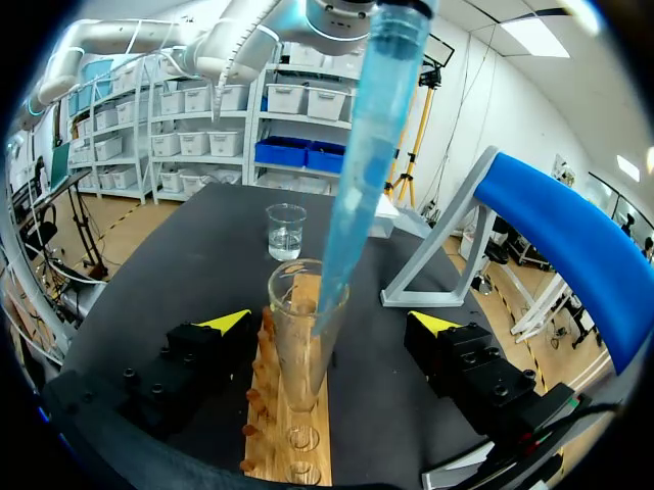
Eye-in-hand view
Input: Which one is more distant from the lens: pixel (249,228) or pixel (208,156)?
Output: Pixel (208,156).
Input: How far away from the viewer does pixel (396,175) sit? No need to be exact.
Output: 2.2 meters.
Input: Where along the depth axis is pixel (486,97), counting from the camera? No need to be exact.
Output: 1.7 meters.
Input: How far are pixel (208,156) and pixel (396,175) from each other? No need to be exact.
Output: 1.9 meters.
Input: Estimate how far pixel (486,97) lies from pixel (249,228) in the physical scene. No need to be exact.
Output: 3.0 meters.
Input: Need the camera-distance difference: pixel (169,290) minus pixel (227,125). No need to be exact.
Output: -1.6 meters.
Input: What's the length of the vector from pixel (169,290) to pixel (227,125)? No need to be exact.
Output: 2.2 meters.
